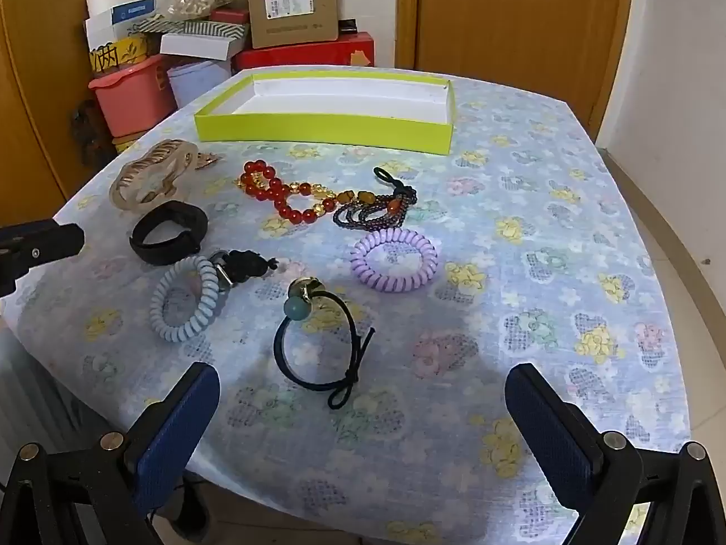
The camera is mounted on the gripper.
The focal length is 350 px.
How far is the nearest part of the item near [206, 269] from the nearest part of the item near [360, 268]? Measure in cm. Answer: 8.0
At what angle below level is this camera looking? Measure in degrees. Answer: 49
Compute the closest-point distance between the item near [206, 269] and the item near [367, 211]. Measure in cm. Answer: 9.1
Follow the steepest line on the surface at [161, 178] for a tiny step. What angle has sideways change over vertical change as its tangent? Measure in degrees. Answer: 7
